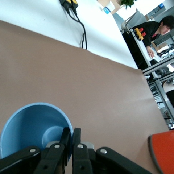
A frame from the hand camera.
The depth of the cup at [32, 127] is 6.9 inches.
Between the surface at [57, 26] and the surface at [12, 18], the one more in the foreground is the surface at [12, 18].
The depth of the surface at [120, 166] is 3.7 inches.
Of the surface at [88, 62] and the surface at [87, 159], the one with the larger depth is the surface at [88, 62].
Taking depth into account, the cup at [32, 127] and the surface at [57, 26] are 16.7 inches apart.
